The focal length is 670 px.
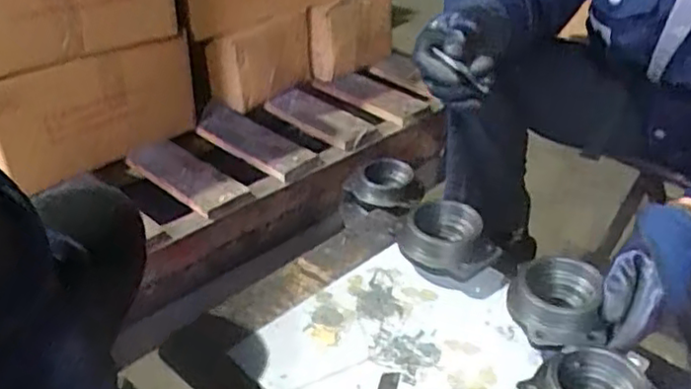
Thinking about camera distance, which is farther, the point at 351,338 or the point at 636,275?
the point at 351,338

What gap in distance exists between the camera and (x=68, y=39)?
1.024 m

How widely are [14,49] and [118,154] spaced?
277 mm

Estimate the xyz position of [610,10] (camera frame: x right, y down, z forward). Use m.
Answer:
(0.328, -0.228, 0.834)

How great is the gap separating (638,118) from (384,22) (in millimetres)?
647

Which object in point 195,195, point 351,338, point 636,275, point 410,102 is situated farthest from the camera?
point 410,102

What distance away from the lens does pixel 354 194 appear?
1061mm

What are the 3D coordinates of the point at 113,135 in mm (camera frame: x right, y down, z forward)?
(-413, -104, 1198)

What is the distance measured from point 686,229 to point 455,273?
240 millimetres

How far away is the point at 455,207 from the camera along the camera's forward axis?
31.72 inches

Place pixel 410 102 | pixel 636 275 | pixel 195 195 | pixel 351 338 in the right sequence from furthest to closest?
pixel 410 102, pixel 195 195, pixel 351 338, pixel 636 275

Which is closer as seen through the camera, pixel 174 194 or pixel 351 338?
pixel 351 338

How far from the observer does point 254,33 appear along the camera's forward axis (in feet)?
4.550

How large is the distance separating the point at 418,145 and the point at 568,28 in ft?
1.457

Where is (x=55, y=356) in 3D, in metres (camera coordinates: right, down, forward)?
(-0.126, 0.070, 0.293)

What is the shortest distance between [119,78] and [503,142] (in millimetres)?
660

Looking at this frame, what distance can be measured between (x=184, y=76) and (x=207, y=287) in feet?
1.268

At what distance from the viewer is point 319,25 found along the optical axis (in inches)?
55.34

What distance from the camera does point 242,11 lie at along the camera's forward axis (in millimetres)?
1355

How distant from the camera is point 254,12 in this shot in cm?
136.0

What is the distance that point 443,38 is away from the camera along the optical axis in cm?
70.9

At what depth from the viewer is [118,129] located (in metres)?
1.199
